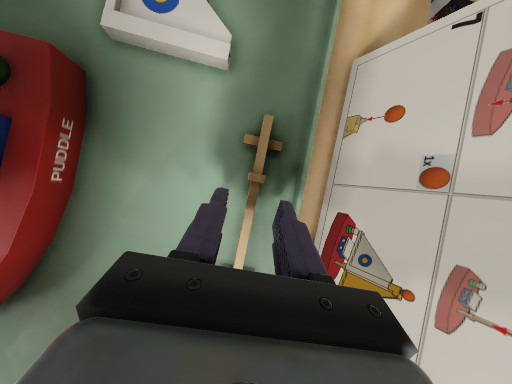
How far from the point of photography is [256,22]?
191 millimetres

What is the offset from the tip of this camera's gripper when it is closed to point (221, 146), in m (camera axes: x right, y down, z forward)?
(-0.032, -0.061, 0.034)

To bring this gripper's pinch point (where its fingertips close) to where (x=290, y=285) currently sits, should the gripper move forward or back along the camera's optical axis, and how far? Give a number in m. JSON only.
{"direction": "back", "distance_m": 0.090}

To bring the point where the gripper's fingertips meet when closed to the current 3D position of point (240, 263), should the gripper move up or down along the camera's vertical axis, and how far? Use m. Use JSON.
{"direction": "down", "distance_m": 0.054}

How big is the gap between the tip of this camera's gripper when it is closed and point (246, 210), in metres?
0.02

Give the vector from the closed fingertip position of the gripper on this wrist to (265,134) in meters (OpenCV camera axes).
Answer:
(0.013, -0.070, 0.021)

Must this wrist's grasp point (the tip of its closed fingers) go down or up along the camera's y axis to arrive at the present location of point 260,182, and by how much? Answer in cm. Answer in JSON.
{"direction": "up", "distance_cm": 2.3}

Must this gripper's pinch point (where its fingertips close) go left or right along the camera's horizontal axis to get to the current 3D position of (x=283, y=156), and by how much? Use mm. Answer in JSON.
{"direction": "right", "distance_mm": 33}

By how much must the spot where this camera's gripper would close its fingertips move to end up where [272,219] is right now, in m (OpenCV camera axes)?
(0.021, 0.015, 0.039)

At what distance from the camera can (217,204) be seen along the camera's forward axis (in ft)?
0.39

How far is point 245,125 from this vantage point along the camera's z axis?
189mm

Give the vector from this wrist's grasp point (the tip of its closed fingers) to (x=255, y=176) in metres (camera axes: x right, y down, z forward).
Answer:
(0.003, -0.029, 0.017)

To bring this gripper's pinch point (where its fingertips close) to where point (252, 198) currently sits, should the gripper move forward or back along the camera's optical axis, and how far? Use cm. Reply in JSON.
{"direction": "forward", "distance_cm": 2.0}

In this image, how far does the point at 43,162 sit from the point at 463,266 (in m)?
0.31

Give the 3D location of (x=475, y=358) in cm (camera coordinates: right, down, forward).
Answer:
(12.5, 9.5, 10.2)

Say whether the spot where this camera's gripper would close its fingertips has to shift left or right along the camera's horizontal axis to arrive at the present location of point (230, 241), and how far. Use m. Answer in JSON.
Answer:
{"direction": "left", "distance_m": 0.023}

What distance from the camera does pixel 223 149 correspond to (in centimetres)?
18.7

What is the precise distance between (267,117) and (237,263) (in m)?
0.14

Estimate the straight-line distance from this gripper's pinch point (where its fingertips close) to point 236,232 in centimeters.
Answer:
4.8
